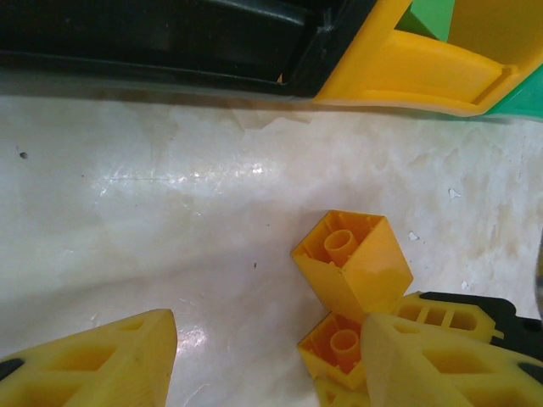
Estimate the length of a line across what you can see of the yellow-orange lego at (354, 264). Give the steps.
Actual size: about 4.3 cm
Edge pixels: (315, 291), (394, 238)
Apparent size = sqrt((394 - 315)^2 + (291 - 238)^2) = 95 px
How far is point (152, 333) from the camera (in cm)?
7.7
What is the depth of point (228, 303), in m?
0.14
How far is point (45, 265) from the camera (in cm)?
9.8
